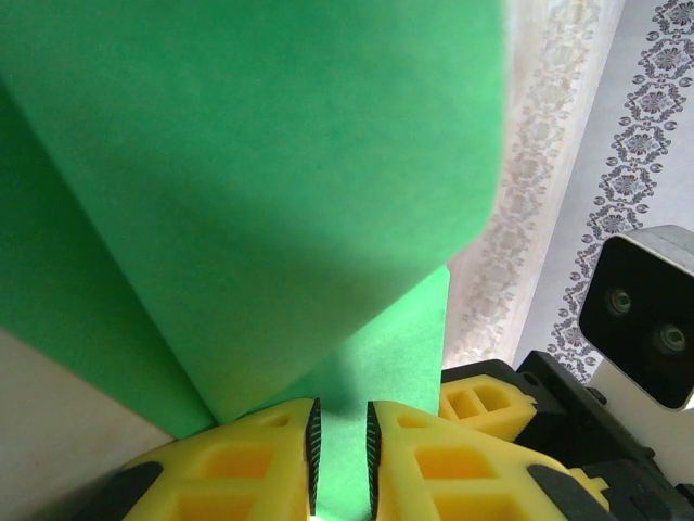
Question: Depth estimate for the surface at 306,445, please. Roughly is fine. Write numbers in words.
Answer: Eight centimetres

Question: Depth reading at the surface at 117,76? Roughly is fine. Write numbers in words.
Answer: Four centimetres

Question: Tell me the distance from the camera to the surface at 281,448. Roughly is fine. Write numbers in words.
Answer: Seven centimetres

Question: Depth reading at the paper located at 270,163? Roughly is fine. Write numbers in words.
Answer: Six centimetres

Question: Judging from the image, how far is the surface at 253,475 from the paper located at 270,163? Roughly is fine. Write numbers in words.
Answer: Five centimetres

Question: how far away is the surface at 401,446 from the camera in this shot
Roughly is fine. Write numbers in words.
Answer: Seven centimetres

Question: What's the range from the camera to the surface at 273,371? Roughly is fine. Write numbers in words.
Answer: Eight centimetres

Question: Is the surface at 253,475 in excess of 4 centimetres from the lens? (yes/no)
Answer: Yes

